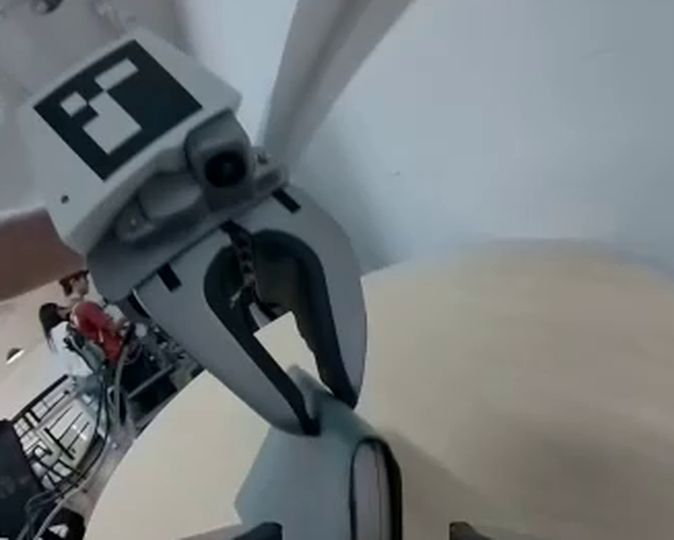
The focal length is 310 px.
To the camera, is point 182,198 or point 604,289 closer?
point 182,198

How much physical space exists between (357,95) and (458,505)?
4.196 feet

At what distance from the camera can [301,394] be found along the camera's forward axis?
0.128 m

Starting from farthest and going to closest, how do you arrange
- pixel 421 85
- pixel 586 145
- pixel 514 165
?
pixel 421 85 > pixel 514 165 > pixel 586 145

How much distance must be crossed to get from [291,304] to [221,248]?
55 millimetres

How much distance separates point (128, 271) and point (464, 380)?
31.4 cm

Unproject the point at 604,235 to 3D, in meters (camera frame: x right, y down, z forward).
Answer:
(0.514, -0.101, 0.512)

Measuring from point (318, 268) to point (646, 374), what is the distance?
11.53 inches

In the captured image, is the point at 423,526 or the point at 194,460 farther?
the point at 194,460

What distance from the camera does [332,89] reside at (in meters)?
1.294

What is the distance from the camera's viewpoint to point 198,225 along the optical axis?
0.142 m

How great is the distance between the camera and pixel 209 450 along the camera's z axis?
1.301ft

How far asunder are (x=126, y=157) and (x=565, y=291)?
498 mm

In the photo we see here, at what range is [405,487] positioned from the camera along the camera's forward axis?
0.201 metres

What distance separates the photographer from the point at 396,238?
1400 millimetres

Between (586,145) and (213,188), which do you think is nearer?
(213,188)

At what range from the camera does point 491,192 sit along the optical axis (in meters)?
0.776

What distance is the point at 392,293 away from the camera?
0.723 m

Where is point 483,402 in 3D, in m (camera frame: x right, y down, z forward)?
(0.141, 0.120, 0.258)

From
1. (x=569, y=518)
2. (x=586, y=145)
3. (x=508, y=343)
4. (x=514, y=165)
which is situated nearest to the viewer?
(x=569, y=518)

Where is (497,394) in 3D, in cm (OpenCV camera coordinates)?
(15.6, 11.2, 25.9)

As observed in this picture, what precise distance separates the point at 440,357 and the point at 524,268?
30.2 centimetres

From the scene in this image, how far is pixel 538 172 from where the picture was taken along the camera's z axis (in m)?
0.618
